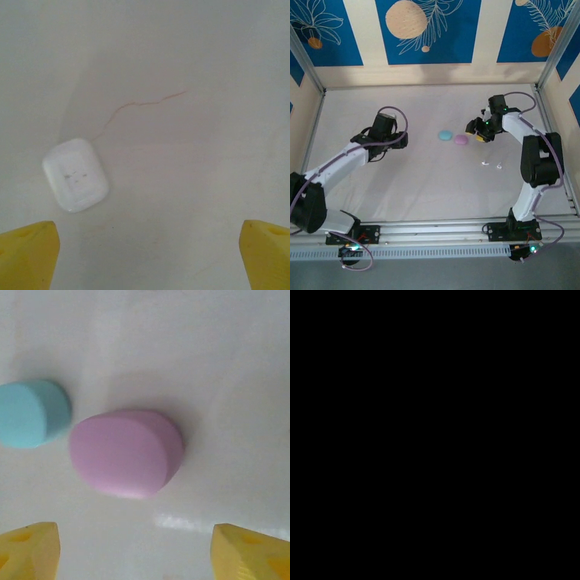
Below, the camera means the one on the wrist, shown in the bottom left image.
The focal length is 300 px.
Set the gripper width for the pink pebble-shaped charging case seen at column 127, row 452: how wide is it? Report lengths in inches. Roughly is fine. 2 inches.
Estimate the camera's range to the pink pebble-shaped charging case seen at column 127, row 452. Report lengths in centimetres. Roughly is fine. 14 centimetres.
